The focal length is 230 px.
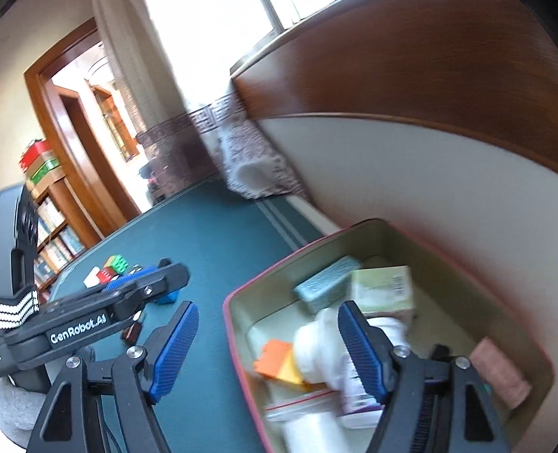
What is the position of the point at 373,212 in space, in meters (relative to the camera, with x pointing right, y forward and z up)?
(0.115, 0.269, 0.018)

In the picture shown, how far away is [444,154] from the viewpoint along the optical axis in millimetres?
136

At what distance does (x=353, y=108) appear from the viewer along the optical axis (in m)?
0.19

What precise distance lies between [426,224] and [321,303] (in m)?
0.13

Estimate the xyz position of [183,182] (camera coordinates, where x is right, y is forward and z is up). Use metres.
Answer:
(-0.296, 0.680, 0.143)

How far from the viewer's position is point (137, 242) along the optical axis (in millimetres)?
493

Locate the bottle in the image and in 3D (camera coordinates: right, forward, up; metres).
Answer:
[348,375], at (0.047, 0.126, -0.096)

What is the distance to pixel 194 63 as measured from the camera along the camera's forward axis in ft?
1.14

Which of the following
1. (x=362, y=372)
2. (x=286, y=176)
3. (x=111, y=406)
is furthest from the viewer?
(x=286, y=176)

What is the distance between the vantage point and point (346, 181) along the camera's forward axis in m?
0.29

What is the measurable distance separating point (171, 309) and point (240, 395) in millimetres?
169

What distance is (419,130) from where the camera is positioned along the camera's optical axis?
0.482ft

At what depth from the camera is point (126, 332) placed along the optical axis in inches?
9.90

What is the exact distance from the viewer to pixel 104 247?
21.97 inches

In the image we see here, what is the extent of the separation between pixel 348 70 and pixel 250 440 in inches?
12.95

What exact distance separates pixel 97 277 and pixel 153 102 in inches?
19.97

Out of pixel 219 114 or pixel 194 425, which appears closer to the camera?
pixel 194 425

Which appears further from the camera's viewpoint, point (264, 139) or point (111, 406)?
point (264, 139)
